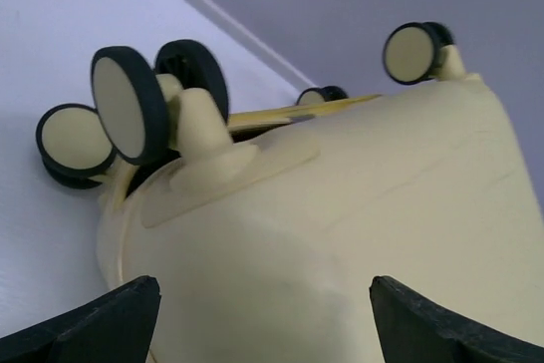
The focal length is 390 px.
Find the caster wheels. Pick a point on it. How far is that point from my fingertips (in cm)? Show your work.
Where the fingertips would meet: at (264, 281), depth ~ 14.9 cm
Caster wheels: at (127, 100), depth ~ 17.1 cm
Ahead = object depth - fingertip depth = 17.1 - 14.9 = 2.2 cm
Right of the fingertips ~ -6.2 cm
Down from the fingertips ~ -7.7 cm
Total distance = sqrt(ahead**2 + right**2 + down**2) = sqrt(2.2**2 + (-6.2)**2 + (-7.7)**2) = 10.1 cm
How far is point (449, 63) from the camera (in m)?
0.345
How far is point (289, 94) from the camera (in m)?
0.511
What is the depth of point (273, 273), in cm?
16.9
